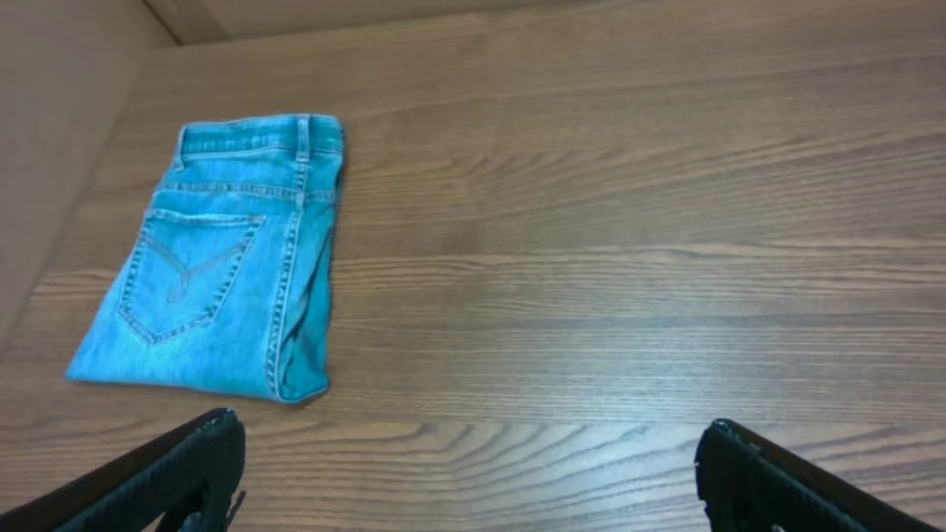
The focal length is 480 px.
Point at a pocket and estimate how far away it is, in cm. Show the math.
Position in the image: (192, 249)
Edge pixels: (163, 341), (205, 215)
Span in the image = sqrt((205 - 163)^2 + (341 - 215)^2) = 133 px
Physical span: about 13.5 cm
Distance from the camera = focal length * physical span / span in the image = 480 * 13.5 / 133 = 48.7 cm
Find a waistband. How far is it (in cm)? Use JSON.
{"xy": [306, 133], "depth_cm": 49.4}
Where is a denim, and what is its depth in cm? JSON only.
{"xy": [212, 322], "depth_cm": 44.0}
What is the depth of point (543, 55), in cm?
58.9
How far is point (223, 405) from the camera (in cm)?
43.6
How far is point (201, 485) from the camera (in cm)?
8.1
